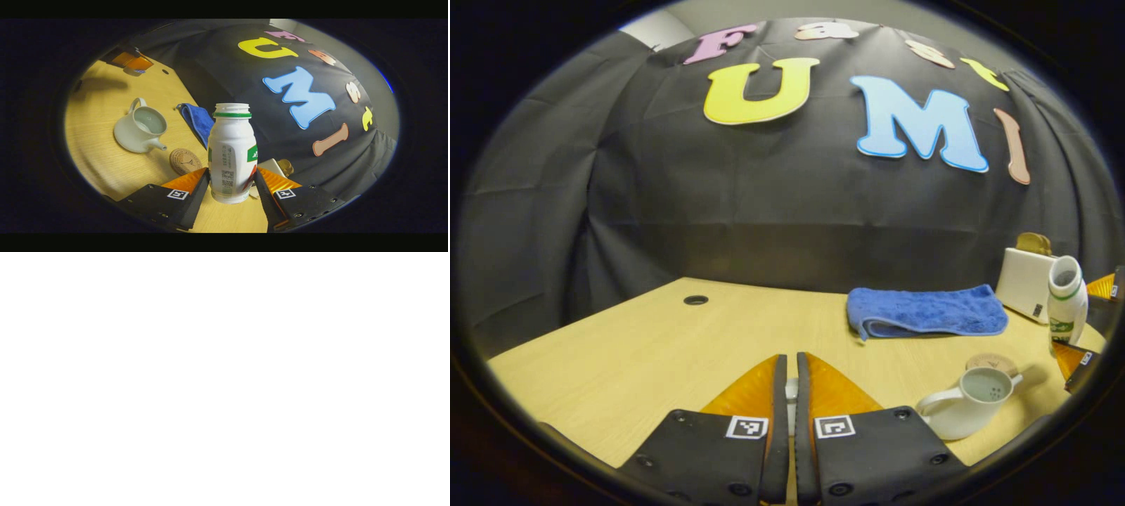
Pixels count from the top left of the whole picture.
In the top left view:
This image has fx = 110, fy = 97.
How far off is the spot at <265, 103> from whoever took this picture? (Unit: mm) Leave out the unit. 472
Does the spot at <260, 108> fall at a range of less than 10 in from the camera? no
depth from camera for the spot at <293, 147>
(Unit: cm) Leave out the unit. 47.1
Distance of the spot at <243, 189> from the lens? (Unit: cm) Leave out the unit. 12.1
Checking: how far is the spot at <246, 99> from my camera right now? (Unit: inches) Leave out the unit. 19.4
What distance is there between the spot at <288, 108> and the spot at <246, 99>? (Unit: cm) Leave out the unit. 22.1
